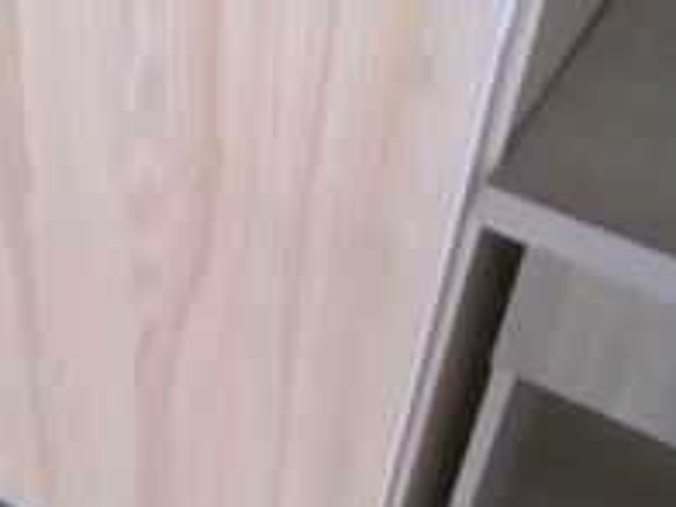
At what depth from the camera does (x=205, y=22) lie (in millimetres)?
609

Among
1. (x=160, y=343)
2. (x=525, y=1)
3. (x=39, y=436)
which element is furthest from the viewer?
(x=39, y=436)

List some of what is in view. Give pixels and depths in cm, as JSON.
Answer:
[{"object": "cupboard", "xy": [150, 146], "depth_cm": 68.3}]

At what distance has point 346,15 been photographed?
1.870 feet

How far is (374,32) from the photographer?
569 mm

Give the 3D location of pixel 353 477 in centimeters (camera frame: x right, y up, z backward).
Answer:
(1.0, -15.9, -79.7)

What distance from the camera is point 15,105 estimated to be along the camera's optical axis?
2.329ft

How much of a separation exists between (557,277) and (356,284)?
12.0cm

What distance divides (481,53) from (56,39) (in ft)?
0.839

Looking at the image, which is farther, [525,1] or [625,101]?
[625,101]

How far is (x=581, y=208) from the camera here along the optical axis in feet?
1.933

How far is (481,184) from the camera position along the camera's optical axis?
60.4cm

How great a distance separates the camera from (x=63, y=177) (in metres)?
0.732

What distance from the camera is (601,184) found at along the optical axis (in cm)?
60.4

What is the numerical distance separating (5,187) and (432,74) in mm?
340

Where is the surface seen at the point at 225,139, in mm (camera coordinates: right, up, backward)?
(-65, 63, -652)

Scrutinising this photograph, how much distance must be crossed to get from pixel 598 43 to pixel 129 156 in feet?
0.927

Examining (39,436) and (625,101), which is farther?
(39,436)
